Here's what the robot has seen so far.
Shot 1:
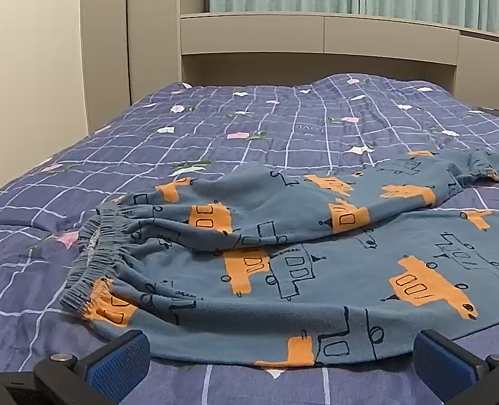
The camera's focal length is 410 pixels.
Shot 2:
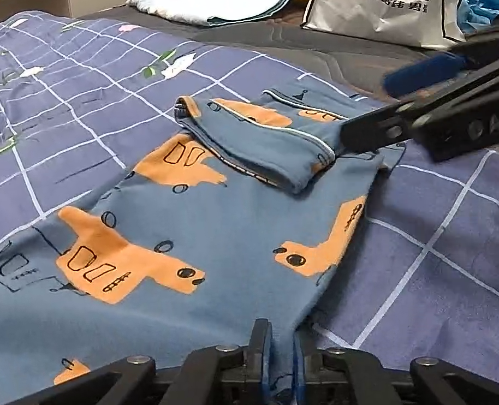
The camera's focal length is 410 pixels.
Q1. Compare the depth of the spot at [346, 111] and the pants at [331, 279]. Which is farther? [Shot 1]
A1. spot at [346, 111]

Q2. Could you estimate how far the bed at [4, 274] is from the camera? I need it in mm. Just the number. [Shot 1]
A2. 335

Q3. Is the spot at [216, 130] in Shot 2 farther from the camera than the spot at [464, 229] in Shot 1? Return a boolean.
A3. false

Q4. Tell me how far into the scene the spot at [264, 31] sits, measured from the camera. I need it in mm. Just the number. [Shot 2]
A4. 773

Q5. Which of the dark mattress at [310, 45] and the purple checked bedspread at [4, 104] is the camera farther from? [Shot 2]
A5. dark mattress

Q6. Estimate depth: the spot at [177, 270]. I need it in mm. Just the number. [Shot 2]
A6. 194

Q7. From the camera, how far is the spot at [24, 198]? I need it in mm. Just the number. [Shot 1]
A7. 508

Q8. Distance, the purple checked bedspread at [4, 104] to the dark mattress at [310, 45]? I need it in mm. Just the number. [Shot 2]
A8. 500

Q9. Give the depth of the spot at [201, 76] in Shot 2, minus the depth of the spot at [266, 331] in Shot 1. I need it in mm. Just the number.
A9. 144

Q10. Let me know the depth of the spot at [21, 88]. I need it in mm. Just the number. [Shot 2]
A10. 474

